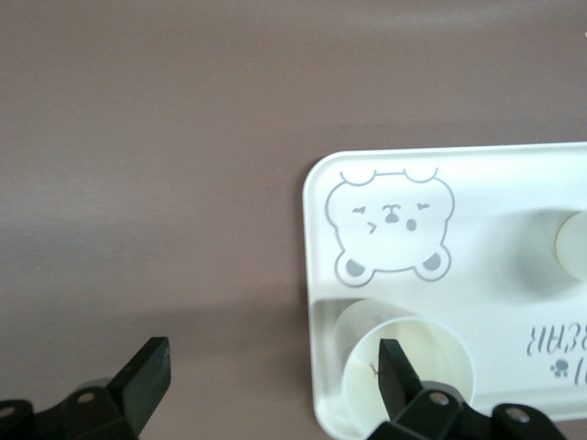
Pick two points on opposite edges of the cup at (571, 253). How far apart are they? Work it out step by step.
Real size ≈ 4.6 cm
Edge pixels: (571, 216), (571, 274)
Apparent size = 274 − 216 = 58 px
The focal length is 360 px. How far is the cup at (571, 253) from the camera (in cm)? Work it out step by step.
Distance from the camera = focal length × real size ÷ apparent size = 360 × 4.6 ÷ 58 = 28.6 cm
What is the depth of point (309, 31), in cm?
27.1
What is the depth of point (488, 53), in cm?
28.3
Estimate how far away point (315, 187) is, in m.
0.270
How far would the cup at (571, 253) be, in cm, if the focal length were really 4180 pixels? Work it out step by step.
Distance from the camera = focal length × real size ÷ apparent size = 4180 × 4.6 ÷ 58 = 331.5 cm
